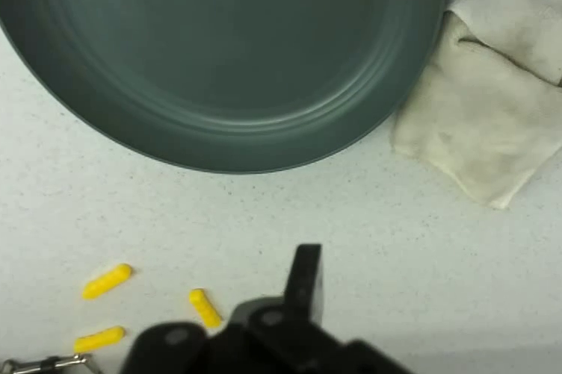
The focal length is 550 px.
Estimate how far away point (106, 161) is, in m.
0.416
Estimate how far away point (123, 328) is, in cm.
55.6
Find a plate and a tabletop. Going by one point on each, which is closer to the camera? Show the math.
Plate: pixel (219, 19), depth ≈ 34.6 cm
Tabletop: pixel (360, 221), depth ≈ 48.6 cm
Comparison: 34.6 < 48.6
Answer: plate
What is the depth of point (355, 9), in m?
0.347
